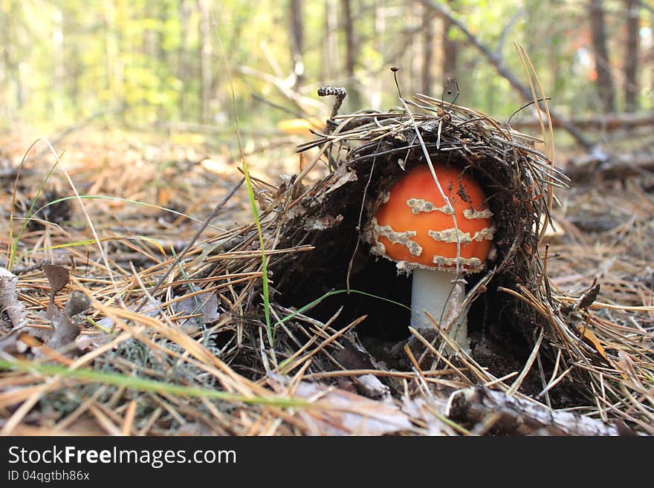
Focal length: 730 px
**From where this photo was taken, how far away is the fallen leaf at column 55, row 285?**
Estimated at 33.9 cm.

**the depth at the fly agaric mushroom at column 434, row 237?**
35.8 cm.

**What depth does the camera see the small branch at column 523, row 414 at?**
That's 30.1 cm.

**I'm wondering how far the white mushroom stem at column 435, row 302 is from the fallen leaf at column 55, row 285.**
19.3 cm or so.

**Camera distance of the white mushroom stem at column 435, row 302?**
It's roughly 39.3 cm from the lens.

**The point at column 487, row 222 is how far from the camera?**
Close to 37.1 cm.

**the depth at the point at column 406, row 200?**
Roughly 36.2 cm from the viewpoint.

